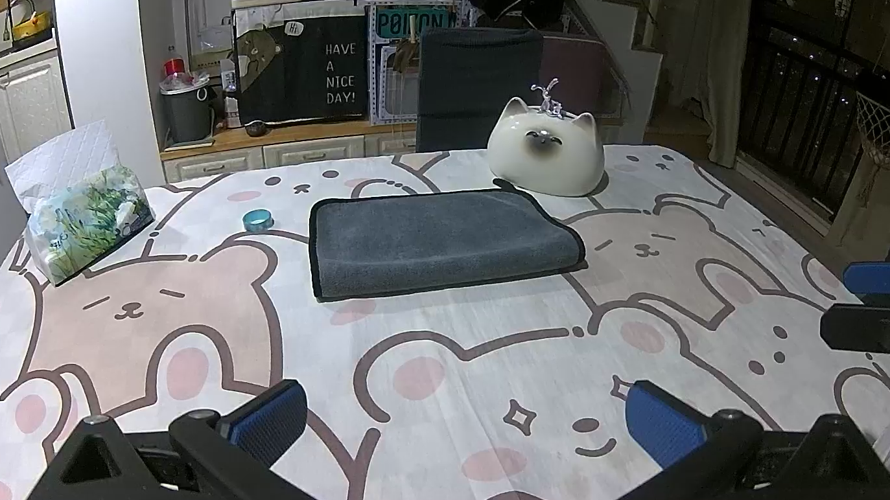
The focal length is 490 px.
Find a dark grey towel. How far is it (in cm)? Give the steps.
Position in the image: (454, 239)
Opposite edges: (309, 252), (565, 226)
Span in pixels = √((565 − 309)² + (252 − 226)²) = 257 px
Physical span ≈ 30.1 cm
Depth = focal length × physical span ÷ span in pixels = 490 × 30.1 ÷ 257 = 57.4 cm
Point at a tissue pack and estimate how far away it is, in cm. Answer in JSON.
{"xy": [72, 227], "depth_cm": 45.1}
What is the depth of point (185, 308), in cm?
45.0
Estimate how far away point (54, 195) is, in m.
0.43
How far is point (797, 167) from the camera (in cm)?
244.1
